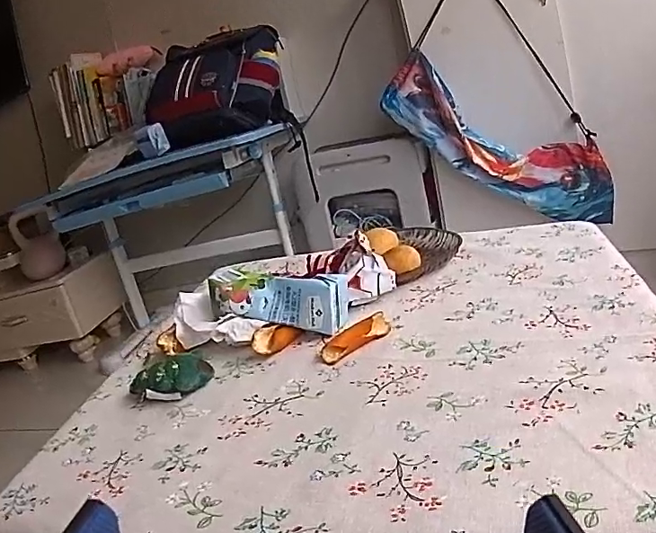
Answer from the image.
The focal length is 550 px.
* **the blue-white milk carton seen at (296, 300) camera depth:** 18.6 in
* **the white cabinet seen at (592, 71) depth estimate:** 50.0 in
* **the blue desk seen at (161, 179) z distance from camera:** 55.8 in
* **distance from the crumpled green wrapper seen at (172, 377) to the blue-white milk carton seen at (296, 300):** 4.9 in
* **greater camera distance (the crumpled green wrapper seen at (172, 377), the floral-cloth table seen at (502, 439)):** The crumpled green wrapper
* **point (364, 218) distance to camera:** 60.3 in
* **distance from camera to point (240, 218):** 70.5 in
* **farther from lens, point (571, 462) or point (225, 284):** Point (225, 284)
